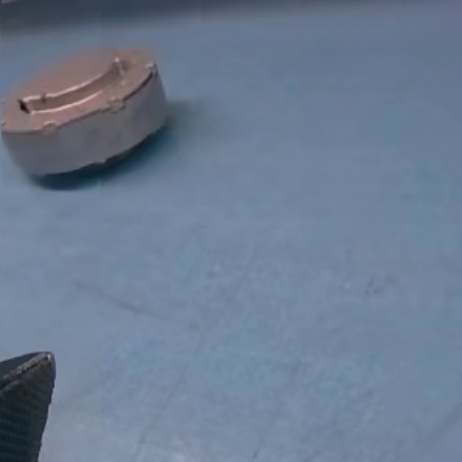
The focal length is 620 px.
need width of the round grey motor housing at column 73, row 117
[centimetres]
9.5
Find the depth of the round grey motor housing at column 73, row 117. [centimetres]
33.2
